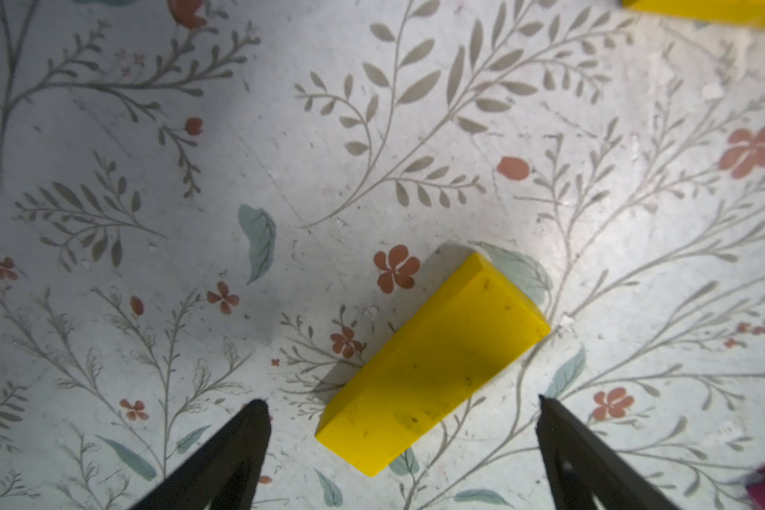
Tell me the up/down offset of the yellow block at <478, 322> relative to the end effector's line of sight in the wrist image.
Up: 29 millimetres.
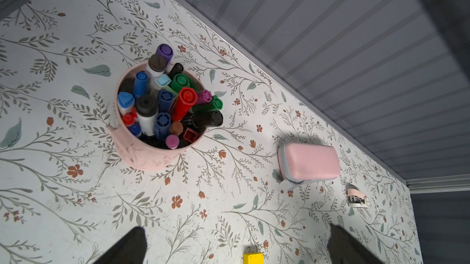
Tell me the up/down offset of the long yellow block at <253, 259> relative to the end effector's line of sight in the wrist image.
Down: 211 millimetres.
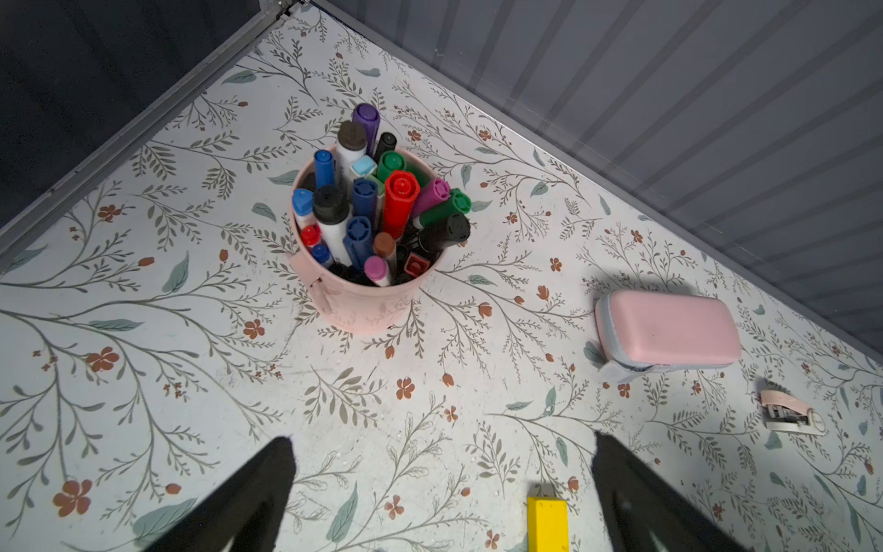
Tell me the up/down offset of the yellow block relative to the end effector's line of sight in the wrist image.
Down: 179 millimetres.
